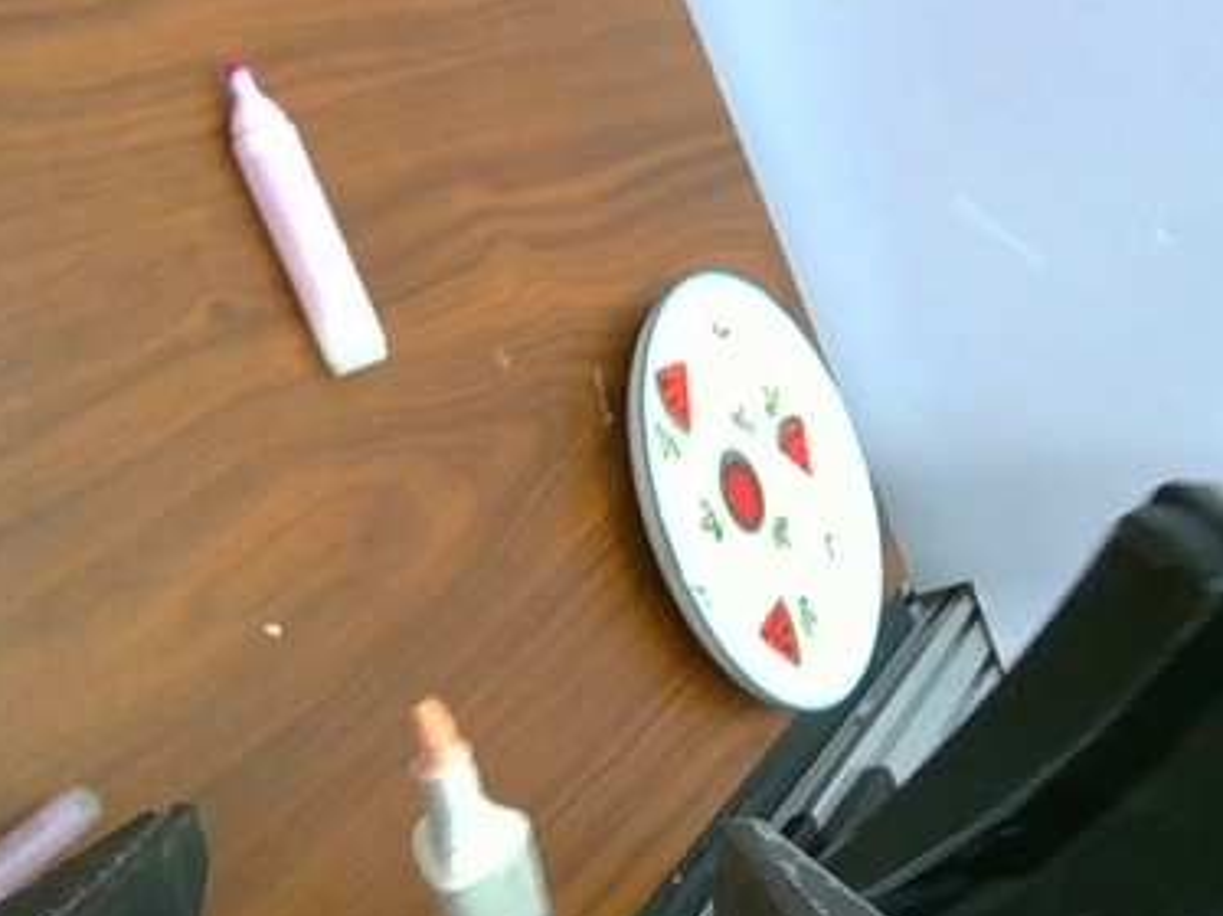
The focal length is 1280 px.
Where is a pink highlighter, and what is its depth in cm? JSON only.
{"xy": [302, 214], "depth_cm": 40.1}
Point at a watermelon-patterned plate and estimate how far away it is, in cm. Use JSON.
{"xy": [760, 492], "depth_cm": 60.5}
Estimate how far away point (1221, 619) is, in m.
0.157
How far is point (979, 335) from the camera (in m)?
0.720
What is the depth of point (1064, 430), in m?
0.716
